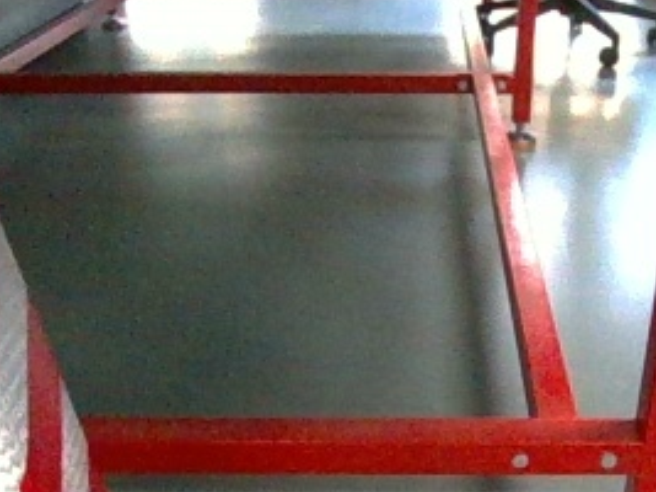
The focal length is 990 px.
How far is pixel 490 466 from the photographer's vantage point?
87.4 cm

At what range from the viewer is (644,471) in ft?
2.85

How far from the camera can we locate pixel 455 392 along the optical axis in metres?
1.23

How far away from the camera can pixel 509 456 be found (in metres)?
0.87

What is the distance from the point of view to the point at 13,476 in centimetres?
55.9
